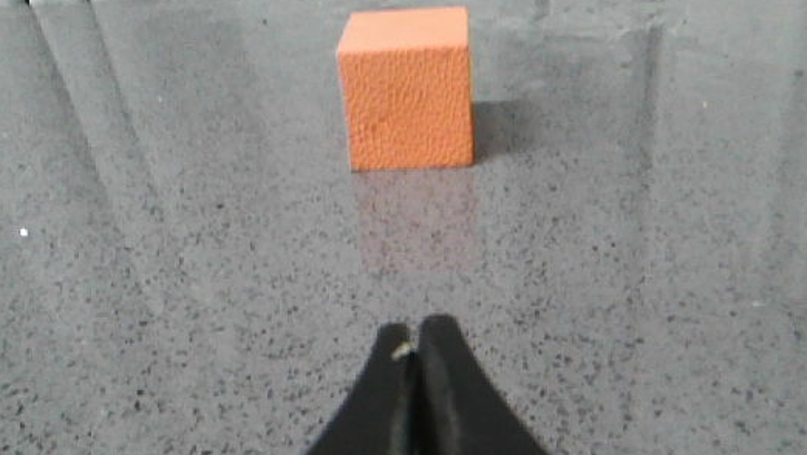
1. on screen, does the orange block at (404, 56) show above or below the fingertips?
Above.
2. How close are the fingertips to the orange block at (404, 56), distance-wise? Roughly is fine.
24cm.
